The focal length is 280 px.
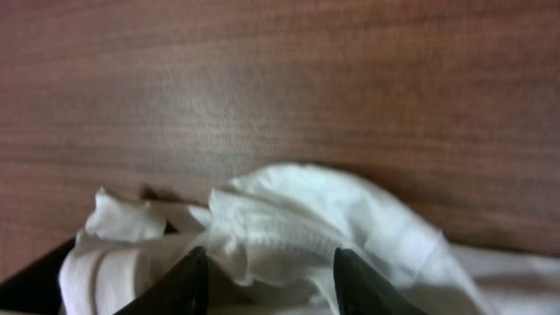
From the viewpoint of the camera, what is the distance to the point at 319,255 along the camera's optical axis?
104 millimetres

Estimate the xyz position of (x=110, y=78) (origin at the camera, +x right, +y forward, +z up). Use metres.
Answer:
(-0.095, 0.160, 0.045)

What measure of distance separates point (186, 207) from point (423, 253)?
10.5 cm

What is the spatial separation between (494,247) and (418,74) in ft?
0.219

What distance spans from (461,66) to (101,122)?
181 mm

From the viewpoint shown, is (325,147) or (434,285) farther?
(325,147)

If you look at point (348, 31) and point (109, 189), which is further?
point (109, 189)

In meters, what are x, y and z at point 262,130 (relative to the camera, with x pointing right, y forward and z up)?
(-0.007, 0.128, 0.012)

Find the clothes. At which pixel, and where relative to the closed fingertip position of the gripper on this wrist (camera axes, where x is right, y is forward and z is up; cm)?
(289, 218), offset (0.5, 1.4, 1.1)

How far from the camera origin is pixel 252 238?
0.109m

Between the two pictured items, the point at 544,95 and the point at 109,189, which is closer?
the point at 544,95

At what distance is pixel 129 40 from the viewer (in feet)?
0.506

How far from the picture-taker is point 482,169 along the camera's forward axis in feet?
0.324

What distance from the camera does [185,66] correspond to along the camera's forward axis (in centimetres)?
14.1

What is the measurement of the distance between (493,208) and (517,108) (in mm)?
35

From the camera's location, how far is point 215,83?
13.6 cm

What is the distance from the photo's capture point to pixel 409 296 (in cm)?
9.7

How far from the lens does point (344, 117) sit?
11.5 cm
